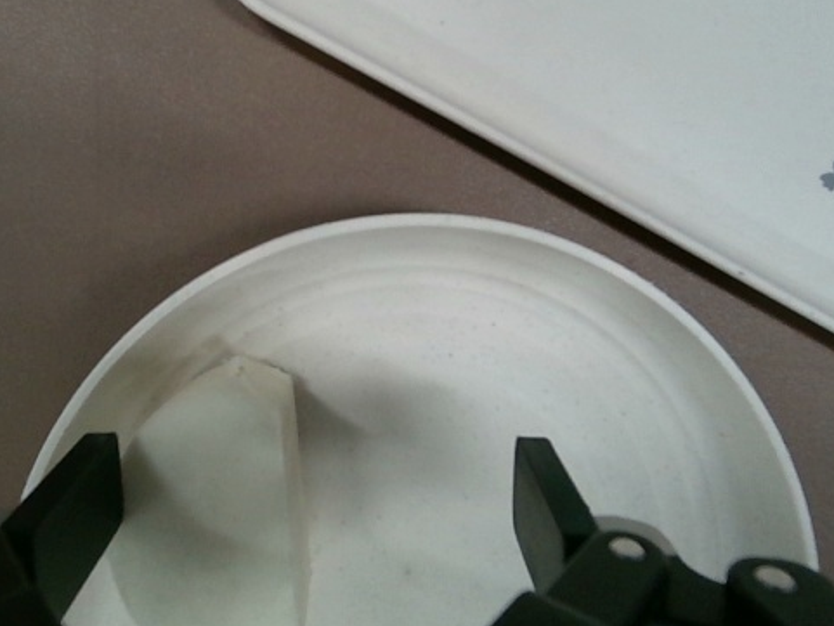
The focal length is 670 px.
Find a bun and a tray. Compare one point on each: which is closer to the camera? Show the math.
Bun: pixel (215, 493), depth ≈ 14.7 cm
Tray: pixel (579, 7), depth ≈ 17.7 cm
Depths: 14.7 < 17.7
Answer: bun
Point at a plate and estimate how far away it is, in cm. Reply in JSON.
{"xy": [493, 319], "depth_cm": 17.5}
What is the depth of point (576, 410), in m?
0.178
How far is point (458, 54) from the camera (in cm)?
17.6
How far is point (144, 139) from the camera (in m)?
0.174
